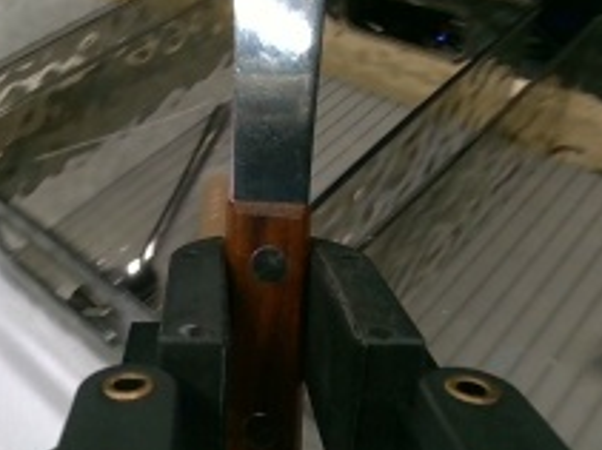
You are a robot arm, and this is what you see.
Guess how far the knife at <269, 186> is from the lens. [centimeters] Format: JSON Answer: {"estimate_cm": 9.1}
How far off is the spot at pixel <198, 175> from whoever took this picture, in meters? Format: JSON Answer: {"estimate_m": 0.349}
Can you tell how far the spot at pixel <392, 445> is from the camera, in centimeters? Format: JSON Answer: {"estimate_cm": 7.5}
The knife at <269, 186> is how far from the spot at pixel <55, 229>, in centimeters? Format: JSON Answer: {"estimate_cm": 26.0}
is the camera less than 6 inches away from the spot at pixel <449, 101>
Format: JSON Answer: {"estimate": false}
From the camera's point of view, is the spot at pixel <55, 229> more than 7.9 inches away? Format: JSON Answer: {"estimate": true}
